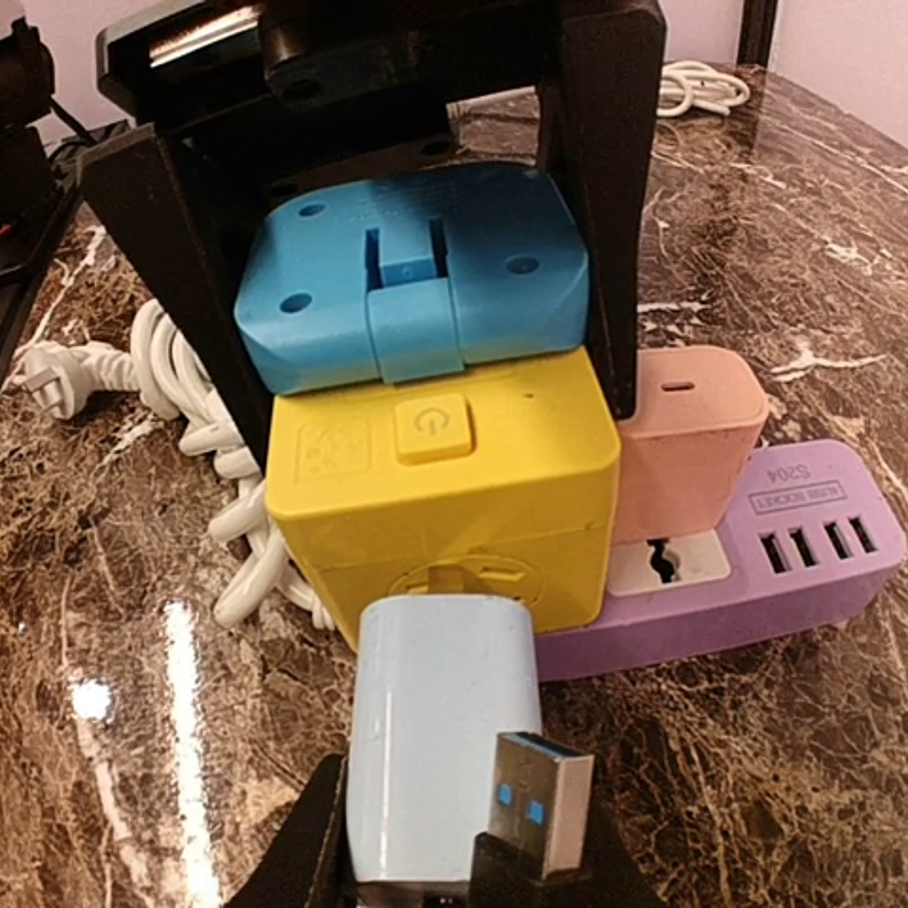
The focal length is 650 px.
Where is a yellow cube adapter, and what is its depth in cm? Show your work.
Position in the image: (473, 481)
Endpoints: (285, 534), (618, 482)
Size in pixels = √((618 − 285)² + (534 − 482)²) = 337 px
Real size ≈ 5.4 cm
Depth = focal length × real size ÷ size in pixels = 650 × 5.4 ÷ 337 = 10.4 cm
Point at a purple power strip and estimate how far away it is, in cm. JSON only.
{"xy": [810, 534], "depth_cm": 15.6}
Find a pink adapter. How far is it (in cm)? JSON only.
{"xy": [687, 439], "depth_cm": 12.9}
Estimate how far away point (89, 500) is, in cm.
21.9
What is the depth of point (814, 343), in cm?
26.0
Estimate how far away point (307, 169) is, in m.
0.141
